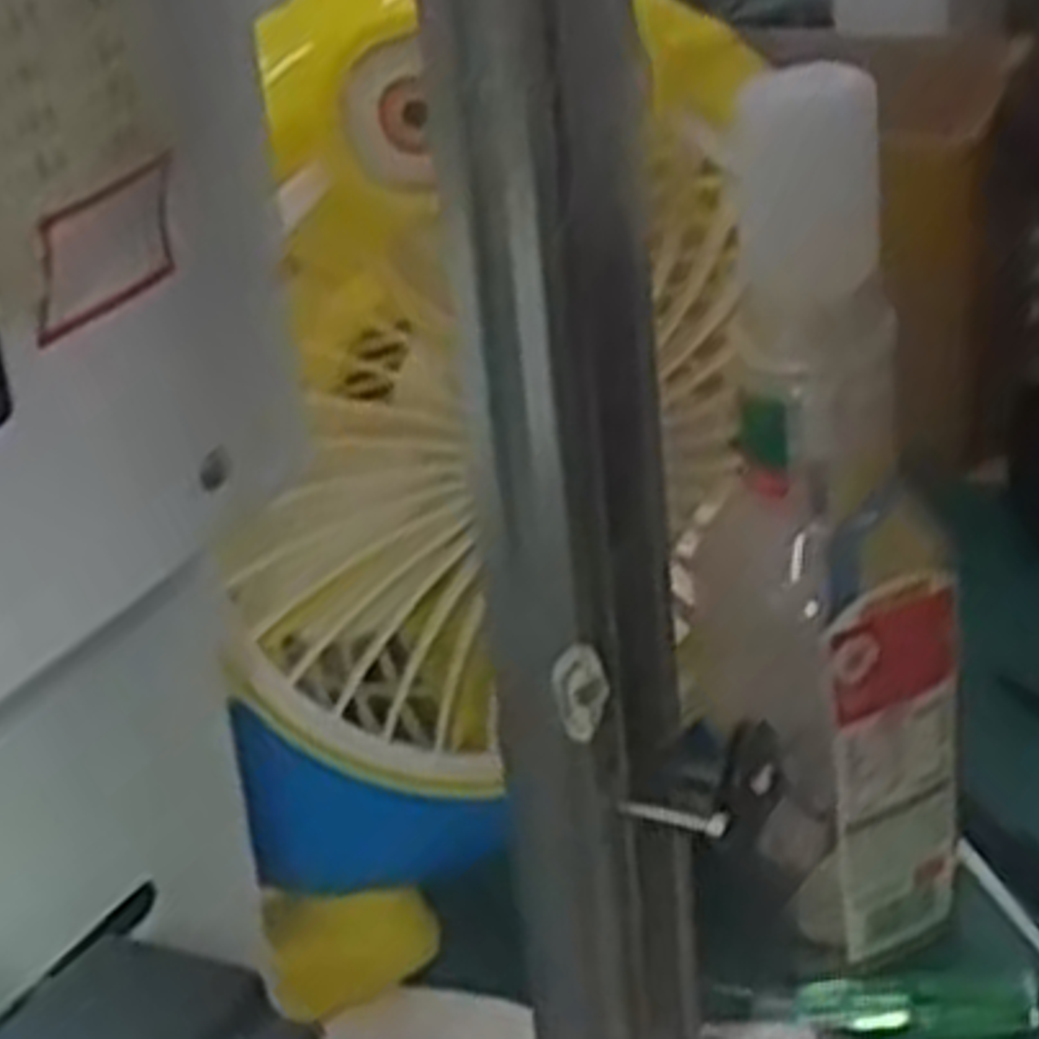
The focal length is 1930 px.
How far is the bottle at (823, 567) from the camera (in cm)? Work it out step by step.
Edges: (823, 65), (823, 947)
True size ≈ 23.7 cm
Size in pixels = 947 - 65 = 882 px
Distance from the camera = focal length * true size / size in pixels = 1930 * 23.7 / 882 = 51.9 cm
